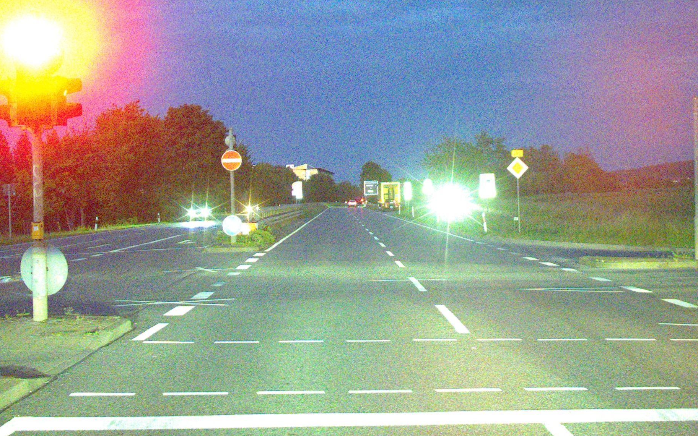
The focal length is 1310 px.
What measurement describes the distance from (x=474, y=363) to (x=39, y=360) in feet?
13.3

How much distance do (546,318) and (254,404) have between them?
778 cm

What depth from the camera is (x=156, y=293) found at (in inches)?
831

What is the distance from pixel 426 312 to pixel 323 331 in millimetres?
2784

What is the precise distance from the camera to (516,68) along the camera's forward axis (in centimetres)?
4948

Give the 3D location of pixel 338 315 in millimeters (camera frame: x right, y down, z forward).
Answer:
(-138, 1270, 17211)

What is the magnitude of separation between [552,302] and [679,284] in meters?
5.25

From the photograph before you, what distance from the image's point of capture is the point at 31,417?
29.9 feet

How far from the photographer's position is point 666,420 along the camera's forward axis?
890 cm

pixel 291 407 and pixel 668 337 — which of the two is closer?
pixel 291 407

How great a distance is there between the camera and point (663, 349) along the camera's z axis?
1330cm

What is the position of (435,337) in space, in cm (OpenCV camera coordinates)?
(96, 131, 1446)

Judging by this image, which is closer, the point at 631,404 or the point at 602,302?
the point at 631,404

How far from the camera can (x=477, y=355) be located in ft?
41.9

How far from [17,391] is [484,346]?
543cm

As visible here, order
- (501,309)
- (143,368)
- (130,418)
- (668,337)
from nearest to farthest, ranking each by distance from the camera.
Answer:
(130,418), (143,368), (668,337), (501,309)

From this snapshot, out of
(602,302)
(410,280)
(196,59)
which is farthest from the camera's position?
(196,59)

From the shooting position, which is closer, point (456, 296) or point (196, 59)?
point (456, 296)

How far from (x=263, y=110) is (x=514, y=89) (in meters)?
13.8

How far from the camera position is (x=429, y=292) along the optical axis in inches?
837

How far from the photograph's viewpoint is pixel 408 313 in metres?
17.4

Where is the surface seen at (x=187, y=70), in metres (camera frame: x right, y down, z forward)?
(-4.76, -4.32, 38.72)

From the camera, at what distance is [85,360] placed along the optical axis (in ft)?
40.1
